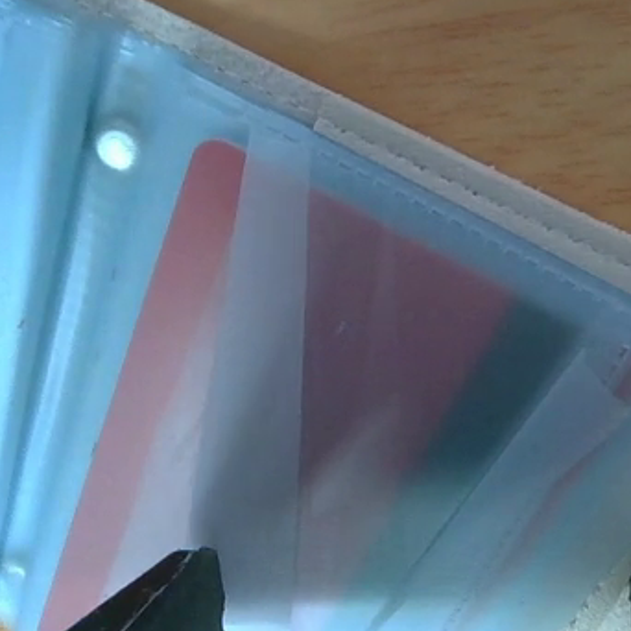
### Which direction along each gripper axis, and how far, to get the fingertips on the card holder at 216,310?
left by 2.5 centimetres, up by 3.7 centimetres, forward by 0.7 centimetres

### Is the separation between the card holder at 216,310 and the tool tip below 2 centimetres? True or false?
false

